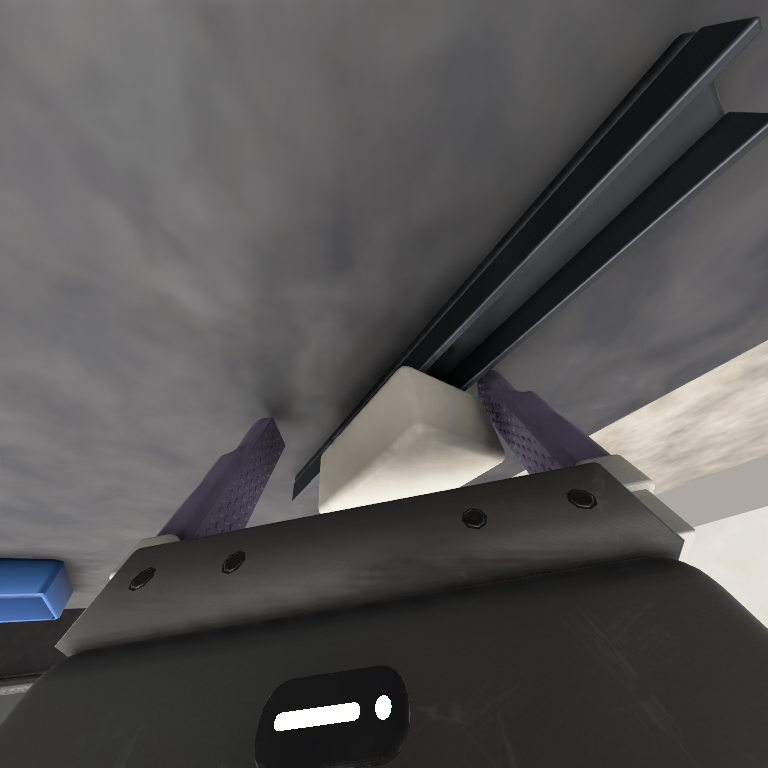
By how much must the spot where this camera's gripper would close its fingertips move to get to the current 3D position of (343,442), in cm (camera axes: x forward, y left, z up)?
(-1.7, 1.5, -1.4)

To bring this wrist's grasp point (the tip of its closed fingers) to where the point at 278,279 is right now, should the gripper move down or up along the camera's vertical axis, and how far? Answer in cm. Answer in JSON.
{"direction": "up", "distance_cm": 5.4}

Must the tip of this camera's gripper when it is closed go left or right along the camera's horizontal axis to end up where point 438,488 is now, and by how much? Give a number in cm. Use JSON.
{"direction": "right", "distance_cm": 2.9}

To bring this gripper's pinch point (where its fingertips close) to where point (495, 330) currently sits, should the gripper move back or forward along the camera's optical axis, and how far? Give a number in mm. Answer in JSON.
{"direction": "back", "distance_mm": 27}

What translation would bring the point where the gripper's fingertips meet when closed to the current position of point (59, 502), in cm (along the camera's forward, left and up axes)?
(5.2, 23.5, -7.3)

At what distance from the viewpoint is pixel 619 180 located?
88mm

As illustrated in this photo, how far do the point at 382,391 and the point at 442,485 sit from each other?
0.164 feet

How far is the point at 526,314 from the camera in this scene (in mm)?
113

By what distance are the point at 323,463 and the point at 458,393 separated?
3.12 inches

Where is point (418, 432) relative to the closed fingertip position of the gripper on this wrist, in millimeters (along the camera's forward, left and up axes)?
(-60, -16, -2)

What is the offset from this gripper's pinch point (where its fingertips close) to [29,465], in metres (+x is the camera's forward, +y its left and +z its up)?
(0.017, 0.212, -0.035)

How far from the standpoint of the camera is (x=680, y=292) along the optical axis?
0.426 ft

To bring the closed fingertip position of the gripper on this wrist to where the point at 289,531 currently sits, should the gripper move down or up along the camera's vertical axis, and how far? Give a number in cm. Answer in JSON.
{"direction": "down", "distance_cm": 1.8}

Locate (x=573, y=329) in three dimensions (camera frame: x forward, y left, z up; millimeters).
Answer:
(139, -95, 27)

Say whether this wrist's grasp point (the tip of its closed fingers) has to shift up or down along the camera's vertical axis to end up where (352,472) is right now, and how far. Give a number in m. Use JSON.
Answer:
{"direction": "down", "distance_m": 0.023}

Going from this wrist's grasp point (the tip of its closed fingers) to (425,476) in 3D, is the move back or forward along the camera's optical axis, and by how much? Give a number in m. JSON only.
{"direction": "back", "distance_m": 0.037}

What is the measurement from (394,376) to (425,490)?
0.178 ft

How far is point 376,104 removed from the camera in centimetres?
7.4

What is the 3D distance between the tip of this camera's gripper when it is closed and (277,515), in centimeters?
18.8

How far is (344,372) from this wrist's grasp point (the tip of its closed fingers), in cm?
2.8
